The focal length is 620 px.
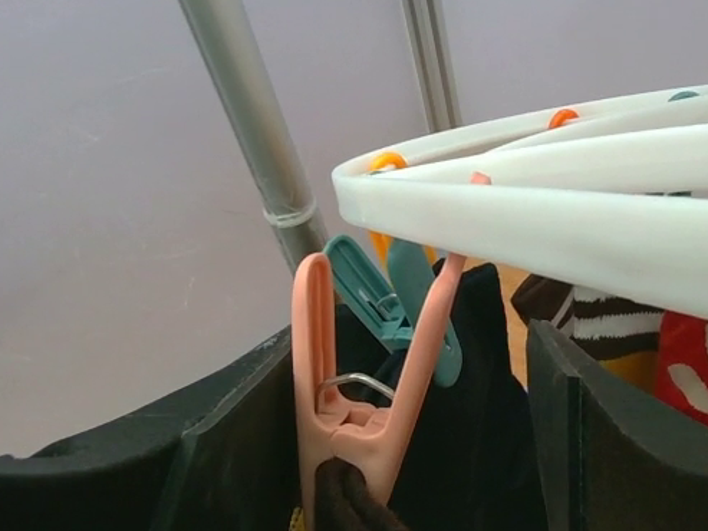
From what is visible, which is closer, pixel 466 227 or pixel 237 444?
pixel 237 444

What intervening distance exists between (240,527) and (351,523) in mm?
27

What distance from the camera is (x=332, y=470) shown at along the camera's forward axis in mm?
122

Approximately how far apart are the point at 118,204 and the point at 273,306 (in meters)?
0.204

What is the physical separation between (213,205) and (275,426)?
0.531 m

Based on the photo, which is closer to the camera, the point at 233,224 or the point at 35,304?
the point at 35,304

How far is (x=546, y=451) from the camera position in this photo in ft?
0.377

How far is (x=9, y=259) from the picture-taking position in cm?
54.4

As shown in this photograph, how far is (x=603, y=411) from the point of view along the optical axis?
0.083 m

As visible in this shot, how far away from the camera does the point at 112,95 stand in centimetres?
53.8

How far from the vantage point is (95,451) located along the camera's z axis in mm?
78

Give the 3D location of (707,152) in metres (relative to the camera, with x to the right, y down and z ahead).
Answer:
(0.065, -0.021, 0.105)

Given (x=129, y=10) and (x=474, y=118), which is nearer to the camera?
(x=129, y=10)

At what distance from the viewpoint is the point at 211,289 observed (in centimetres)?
65.8

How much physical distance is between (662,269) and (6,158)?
0.534 meters

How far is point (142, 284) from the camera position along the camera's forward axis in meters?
0.615

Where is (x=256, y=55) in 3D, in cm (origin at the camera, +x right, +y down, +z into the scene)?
(-3.4, -7.5, 22.7)
